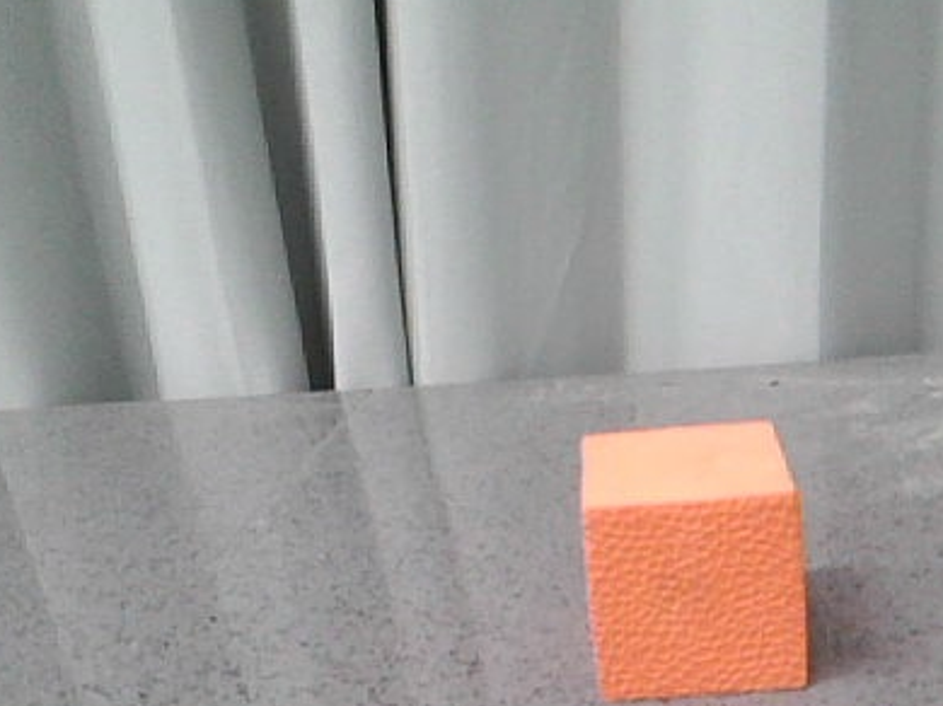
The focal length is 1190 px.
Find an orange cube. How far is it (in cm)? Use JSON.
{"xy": [690, 511], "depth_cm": 31.4}
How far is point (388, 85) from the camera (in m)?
0.622
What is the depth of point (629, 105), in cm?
62.6
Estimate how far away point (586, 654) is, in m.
0.365
